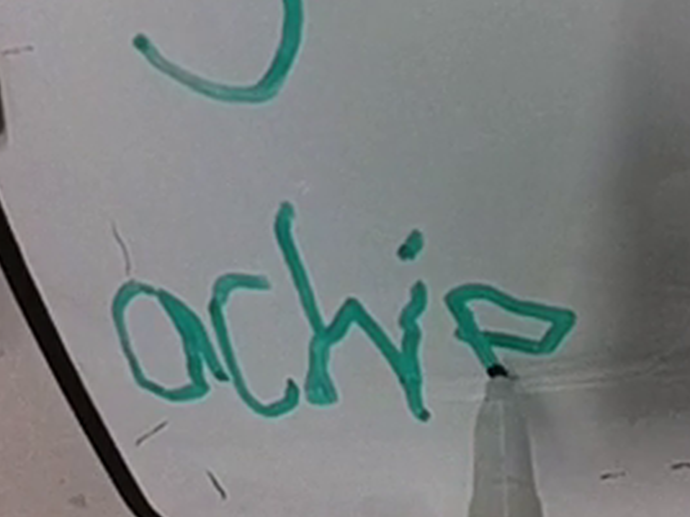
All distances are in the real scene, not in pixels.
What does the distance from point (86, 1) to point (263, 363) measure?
0.071 meters

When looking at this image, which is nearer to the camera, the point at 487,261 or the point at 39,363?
the point at 487,261

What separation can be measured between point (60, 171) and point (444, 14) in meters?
0.073

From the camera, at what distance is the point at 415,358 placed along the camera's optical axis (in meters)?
0.151

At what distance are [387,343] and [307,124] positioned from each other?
0.041 meters

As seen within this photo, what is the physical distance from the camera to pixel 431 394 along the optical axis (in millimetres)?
154

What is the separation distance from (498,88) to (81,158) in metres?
0.071

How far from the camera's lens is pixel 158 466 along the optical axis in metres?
0.188

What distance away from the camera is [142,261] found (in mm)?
155

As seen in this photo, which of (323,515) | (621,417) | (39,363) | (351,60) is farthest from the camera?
(39,363)

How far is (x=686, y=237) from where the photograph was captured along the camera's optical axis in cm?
12.5

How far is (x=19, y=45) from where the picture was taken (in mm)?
136

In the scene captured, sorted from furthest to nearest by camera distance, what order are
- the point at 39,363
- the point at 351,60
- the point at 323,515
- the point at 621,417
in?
the point at 39,363 → the point at 323,515 → the point at 621,417 → the point at 351,60

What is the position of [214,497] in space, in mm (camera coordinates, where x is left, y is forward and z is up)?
(29, 189, -52)

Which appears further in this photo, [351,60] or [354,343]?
[354,343]

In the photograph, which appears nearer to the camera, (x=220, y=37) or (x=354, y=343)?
(x=220, y=37)

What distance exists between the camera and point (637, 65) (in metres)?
0.112

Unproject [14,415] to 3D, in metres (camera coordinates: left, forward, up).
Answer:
(0.105, 0.265, -0.050)

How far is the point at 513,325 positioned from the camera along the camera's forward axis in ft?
0.464

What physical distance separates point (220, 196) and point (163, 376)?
46mm

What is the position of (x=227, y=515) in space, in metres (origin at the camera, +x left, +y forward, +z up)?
(0.027, 0.191, -0.057)

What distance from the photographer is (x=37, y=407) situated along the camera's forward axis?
0.864 ft
